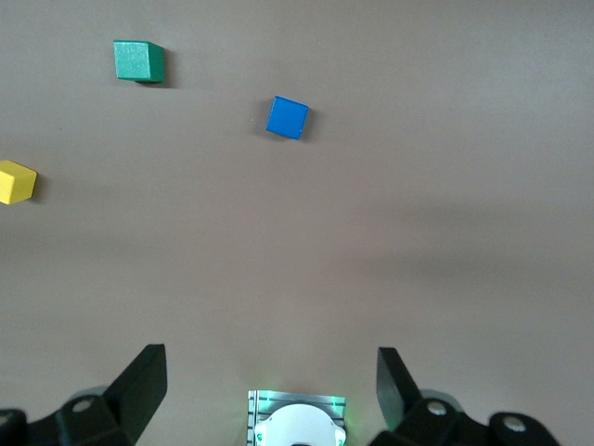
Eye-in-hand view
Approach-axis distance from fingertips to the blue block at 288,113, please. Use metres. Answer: 0.365 m.
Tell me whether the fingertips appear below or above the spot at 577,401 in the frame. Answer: Above.
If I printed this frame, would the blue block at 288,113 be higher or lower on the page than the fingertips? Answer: Higher.
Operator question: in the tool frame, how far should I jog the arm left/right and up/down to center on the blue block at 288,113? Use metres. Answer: 0.002 m left, then 0.175 m up.
